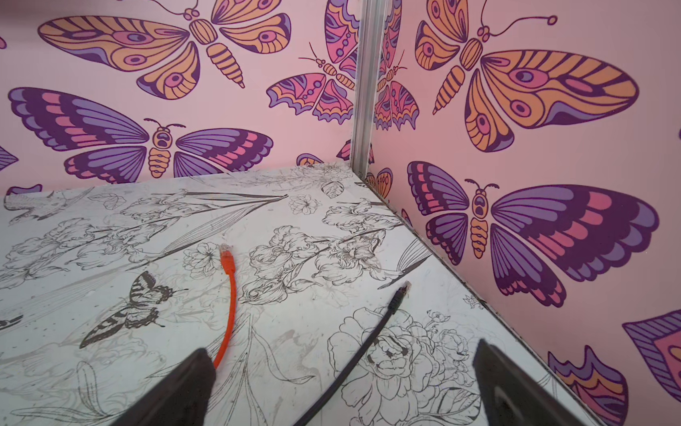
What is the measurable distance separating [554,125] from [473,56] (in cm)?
13.5

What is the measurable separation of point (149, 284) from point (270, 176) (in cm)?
29.2

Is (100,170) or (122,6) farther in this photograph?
(100,170)

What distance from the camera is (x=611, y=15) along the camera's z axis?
213mm

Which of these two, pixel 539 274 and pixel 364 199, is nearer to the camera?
pixel 539 274

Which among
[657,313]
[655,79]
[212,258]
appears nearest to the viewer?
[655,79]

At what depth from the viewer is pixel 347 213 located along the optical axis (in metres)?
0.462

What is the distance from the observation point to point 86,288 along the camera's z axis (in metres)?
0.304

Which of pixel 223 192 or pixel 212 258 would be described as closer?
pixel 212 258

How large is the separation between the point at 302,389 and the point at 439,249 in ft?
1.016

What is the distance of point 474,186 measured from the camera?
0.366 meters

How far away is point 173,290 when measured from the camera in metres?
0.309

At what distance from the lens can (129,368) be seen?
0.239 metres

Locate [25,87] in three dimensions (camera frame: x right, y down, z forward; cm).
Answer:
(-46.3, -17.3, 40.1)

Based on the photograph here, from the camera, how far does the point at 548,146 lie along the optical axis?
27.2cm

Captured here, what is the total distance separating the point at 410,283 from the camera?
0.323 metres

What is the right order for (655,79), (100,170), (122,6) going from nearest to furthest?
1. (655,79)
2. (122,6)
3. (100,170)

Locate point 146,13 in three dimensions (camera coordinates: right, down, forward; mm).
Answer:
(-295, -286, 412)

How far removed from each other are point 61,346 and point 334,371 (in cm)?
24.8

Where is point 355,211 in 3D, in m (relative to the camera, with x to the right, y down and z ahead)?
(0.025, -0.003, 0.466)

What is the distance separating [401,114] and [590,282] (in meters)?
0.359

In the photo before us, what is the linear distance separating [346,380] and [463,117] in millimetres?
331

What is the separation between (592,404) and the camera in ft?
0.895
